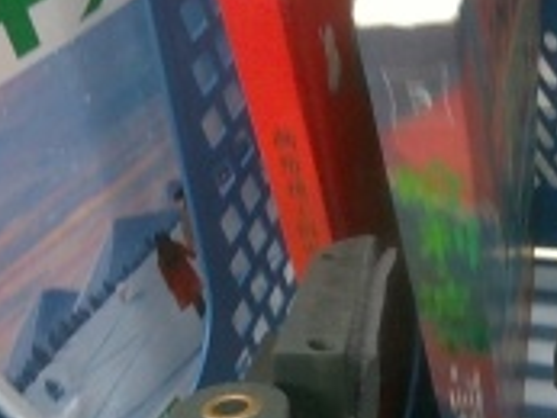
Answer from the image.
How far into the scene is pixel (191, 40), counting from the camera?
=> ~252mm
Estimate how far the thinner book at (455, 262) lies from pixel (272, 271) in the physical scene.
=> ~184mm
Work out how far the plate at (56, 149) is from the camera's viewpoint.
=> The camera can't see the plate from here.
